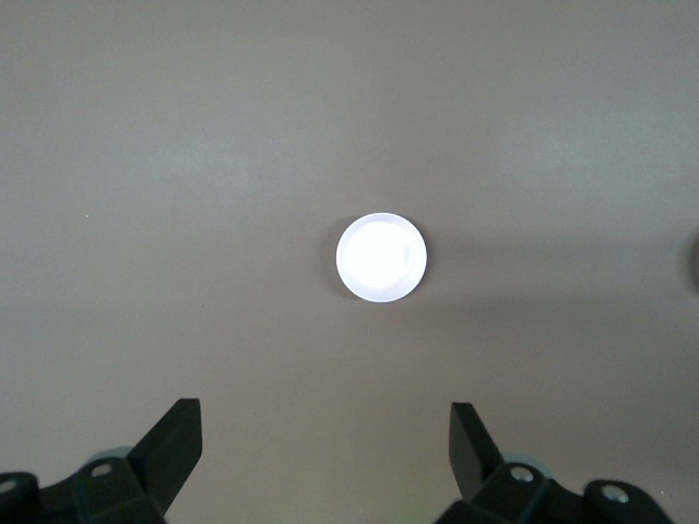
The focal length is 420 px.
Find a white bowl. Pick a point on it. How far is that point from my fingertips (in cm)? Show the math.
Where the fingertips would meet: pixel (326, 426), depth ≈ 16.4 cm
White bowl: pixel (381, 255), depth ≈ 60.0 cm
Forward = object depth − fingertip depth = 60.0 − 16.4 = 43.6 cm
Right of the fingertips ≈ 5.1 cm
Down from the fingertips ≈ -7.7 cm
Total distance = √(forward² + right² + down²) = √(43.6² + 5.1² + (-7.7)²) = 44.6 cm
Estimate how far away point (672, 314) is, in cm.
60.9
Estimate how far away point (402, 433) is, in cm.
64.2
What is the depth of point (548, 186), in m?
0.585
